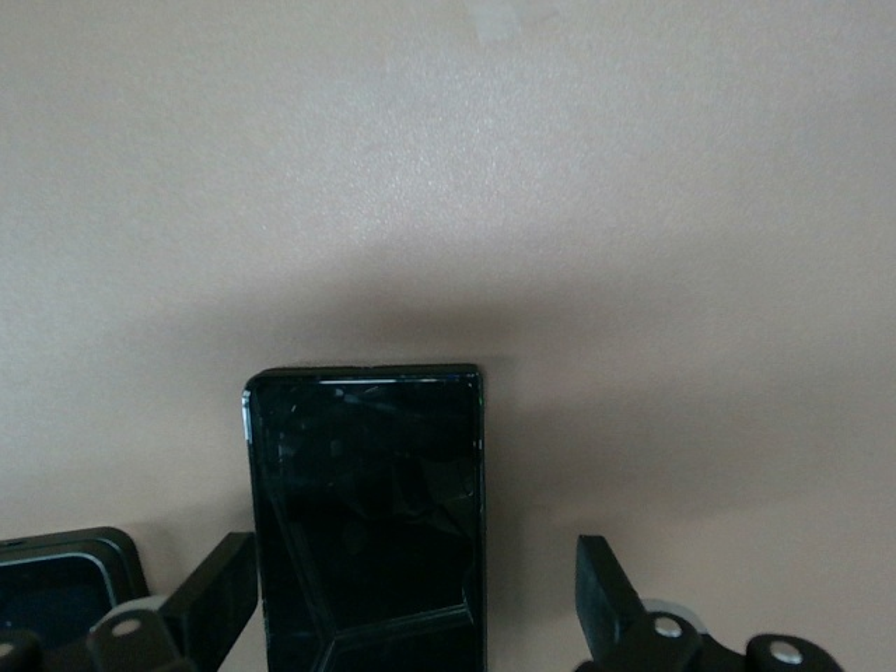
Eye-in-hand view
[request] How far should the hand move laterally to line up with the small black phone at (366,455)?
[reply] left: 0.014 metres
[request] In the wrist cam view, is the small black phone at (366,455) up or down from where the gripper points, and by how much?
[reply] up: 0.032 metres
